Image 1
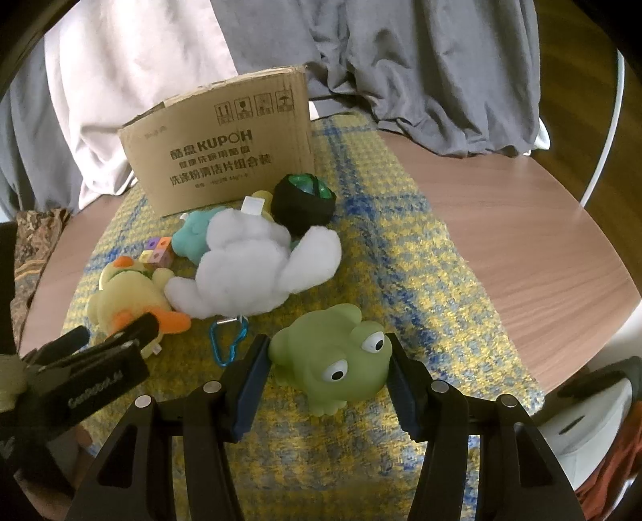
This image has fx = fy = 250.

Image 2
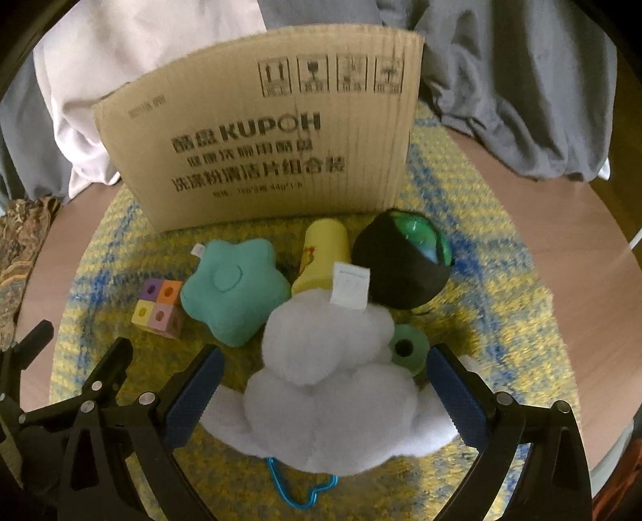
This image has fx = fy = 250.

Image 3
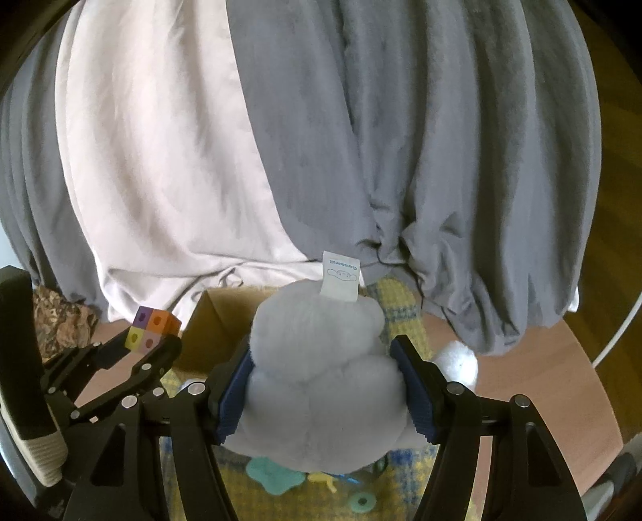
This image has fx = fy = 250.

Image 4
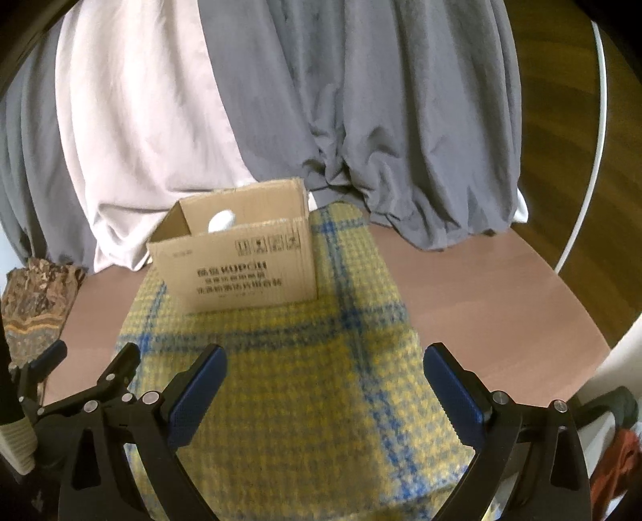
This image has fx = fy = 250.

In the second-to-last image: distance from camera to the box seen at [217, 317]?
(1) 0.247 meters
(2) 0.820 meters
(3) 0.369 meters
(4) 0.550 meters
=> (3)
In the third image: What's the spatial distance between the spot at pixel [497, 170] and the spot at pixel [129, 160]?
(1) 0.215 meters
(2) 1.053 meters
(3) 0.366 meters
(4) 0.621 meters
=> (4)
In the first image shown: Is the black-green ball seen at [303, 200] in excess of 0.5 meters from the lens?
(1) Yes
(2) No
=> (2)
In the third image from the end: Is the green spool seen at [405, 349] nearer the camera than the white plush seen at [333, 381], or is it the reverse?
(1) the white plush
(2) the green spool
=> (1)
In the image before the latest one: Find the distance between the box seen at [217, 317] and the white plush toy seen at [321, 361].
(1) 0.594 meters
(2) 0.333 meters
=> (2)
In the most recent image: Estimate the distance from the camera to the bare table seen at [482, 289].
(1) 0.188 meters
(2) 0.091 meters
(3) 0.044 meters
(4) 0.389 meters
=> (4)
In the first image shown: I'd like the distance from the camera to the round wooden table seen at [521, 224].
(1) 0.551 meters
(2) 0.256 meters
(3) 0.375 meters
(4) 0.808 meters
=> (2)
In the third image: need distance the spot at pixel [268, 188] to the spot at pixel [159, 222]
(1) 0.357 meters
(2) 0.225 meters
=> (2)
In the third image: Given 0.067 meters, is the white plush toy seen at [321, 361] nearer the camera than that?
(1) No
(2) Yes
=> (1)
